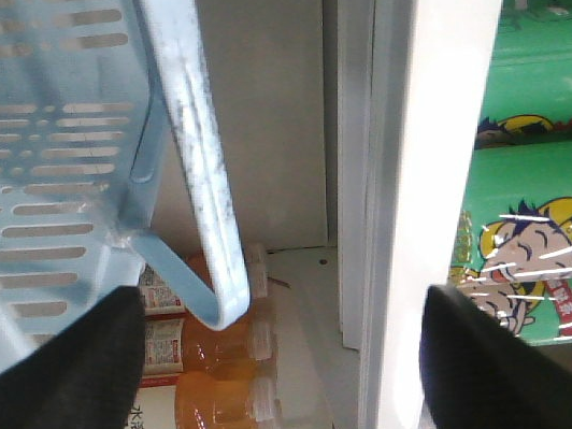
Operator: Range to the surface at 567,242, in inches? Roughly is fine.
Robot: around 9in
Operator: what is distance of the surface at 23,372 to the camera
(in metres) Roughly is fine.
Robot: around 0.08m
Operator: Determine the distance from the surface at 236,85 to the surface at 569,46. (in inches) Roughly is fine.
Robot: around 15in
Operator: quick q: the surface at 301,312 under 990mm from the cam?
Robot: yep
